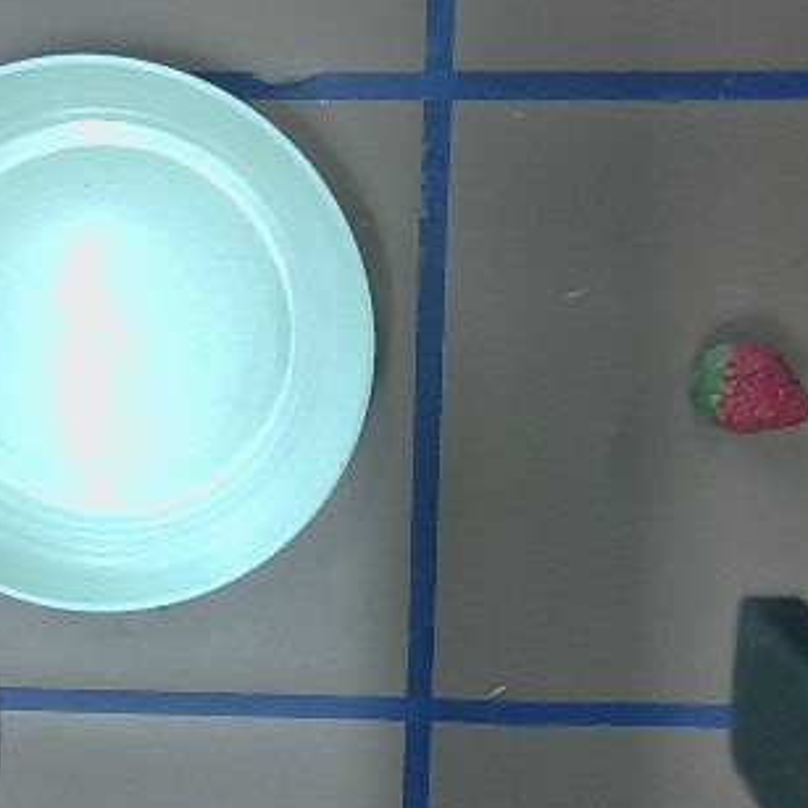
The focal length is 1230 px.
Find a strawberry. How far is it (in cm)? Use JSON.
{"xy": [746, 390], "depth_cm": 41.4}
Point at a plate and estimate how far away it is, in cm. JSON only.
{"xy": [98, 319], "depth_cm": 44.3}
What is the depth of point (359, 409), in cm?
43.1
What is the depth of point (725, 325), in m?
0.436
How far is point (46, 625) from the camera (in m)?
0.474
